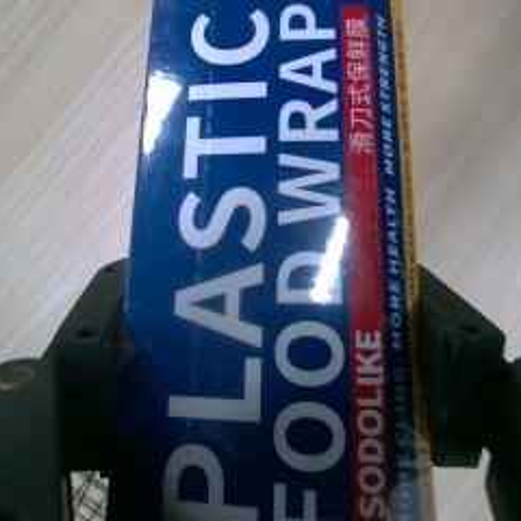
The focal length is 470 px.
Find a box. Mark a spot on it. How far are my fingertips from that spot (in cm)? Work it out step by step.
Where the fingertips would meet: pixel (253, 292), depth ≈ 11.4 cm
Box: pixel (272, 417), depth ≈ 6.8 cm
Forward = object depth − fingertip depth = 6.8 − 11.4 = -4.6 cm
Right of the fingertips ≈ -0.1 cm
Down from the fingertips ≈ 1.5 cm
Distance = √(forward² + right² + down²) = √((-4.6)² + (-0.1)² + 1.5²) = 4.8 cm
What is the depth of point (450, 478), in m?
0.243
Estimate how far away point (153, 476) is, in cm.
7.0
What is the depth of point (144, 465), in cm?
7.0
